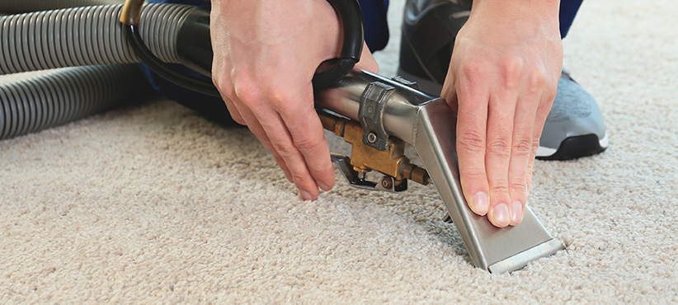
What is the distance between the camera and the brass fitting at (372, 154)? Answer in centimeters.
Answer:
53.8 cm
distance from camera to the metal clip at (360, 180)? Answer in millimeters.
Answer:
566 mm
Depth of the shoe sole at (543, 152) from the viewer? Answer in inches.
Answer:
24.9 in
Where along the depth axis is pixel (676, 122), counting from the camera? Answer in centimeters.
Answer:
71.0 cm
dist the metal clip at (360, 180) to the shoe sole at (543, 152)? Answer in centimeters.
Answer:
17.6 cm
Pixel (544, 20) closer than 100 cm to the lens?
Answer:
yes
